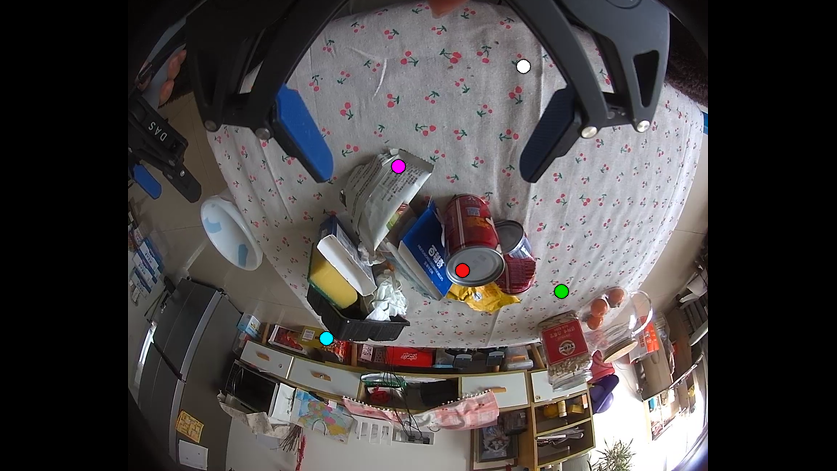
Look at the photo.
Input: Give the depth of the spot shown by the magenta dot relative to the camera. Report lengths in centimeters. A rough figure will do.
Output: about 20 cm
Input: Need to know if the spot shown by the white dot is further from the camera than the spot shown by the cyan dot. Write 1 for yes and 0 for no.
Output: 0
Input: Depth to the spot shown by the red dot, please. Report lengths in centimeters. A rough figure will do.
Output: about 19 cm
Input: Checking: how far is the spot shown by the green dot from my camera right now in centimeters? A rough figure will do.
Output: about 33 cm
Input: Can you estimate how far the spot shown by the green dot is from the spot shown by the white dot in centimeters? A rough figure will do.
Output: about 34 cm
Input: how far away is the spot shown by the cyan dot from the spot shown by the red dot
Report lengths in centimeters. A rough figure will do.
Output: about 127 cm
